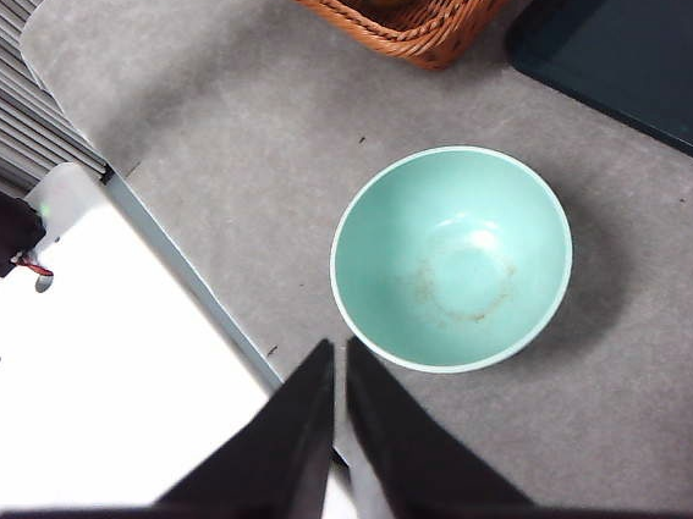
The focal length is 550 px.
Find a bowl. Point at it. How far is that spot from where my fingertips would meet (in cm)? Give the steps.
Where the fingertips would meet: pixel (341, 356), depth ≈ 12.3 cm
Bowl: pixel (451, 253), depth ≈ 32.8 cm
Ahead = object depth - fingertip depth = 32.8 - 12.3 = 20.5 cm
Right of the fingertips ≈ 6.7 cm
Down from the fingertips ≈ -1.2 cm
Distance = √(ahead² + right² + down²) = √(20.5² + 6.7² + (-1.2)²) = 21.6 cm
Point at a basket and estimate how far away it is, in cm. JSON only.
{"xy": [429, 31], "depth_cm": 32.6}
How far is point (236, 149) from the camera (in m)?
0.44
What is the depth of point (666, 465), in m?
0.25
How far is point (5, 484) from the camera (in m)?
0.39
